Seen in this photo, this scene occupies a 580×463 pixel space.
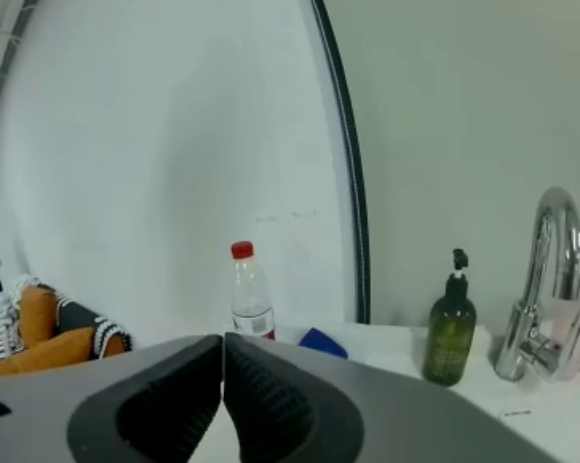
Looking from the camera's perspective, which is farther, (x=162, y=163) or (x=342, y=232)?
(x=162, y=163)

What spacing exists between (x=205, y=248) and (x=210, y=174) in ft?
0.558

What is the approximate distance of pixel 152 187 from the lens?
0.553m

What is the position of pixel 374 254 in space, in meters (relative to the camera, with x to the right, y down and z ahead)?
(0.195, 0.053, 0.568)

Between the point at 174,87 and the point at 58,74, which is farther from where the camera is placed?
the point at 58,74

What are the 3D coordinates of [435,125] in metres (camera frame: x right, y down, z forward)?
(0.312, -0.210, 0.468)

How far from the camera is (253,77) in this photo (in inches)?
15.81

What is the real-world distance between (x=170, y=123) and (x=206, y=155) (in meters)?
0.145

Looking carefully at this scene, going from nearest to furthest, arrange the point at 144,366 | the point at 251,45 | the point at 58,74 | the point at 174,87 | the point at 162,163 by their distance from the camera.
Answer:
the point at 144,366 → the point at 251,45 → the point at 174,87 → the point at 162,163 → the point at 58,74

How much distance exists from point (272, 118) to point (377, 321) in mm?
521

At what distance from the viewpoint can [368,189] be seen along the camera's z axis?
0.541 metres

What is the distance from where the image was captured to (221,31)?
1.296 ft

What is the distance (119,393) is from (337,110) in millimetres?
562

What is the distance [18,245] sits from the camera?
1304 millimetres

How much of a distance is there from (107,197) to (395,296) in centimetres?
88.2

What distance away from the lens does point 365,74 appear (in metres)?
0.484

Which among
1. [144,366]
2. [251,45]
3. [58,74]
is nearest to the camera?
[144,366]

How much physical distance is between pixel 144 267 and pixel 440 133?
82.6 centimetres

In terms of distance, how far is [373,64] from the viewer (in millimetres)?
474

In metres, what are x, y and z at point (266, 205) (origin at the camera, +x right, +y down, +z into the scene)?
(-0.044, -0.049, 0.450)

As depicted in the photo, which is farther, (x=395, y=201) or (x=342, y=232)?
(x=395, y=201)

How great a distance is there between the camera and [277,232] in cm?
45.3

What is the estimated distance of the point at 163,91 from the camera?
47.8cm
